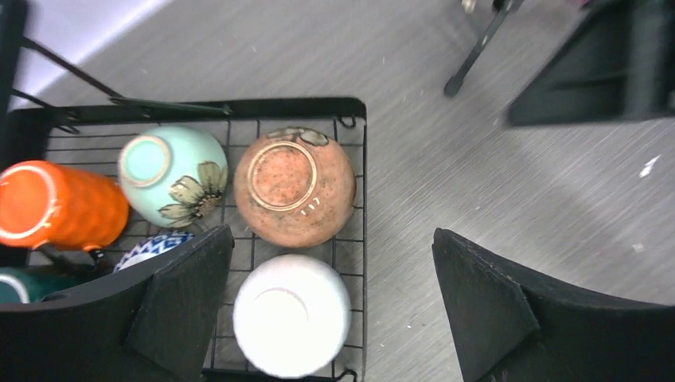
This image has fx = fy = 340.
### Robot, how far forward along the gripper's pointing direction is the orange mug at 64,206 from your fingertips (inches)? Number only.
4.6

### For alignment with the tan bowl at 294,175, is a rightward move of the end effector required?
no

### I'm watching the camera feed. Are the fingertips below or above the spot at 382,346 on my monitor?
above

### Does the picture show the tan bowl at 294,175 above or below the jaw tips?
above

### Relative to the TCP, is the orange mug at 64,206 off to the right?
no

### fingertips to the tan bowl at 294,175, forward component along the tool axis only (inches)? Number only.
5.4

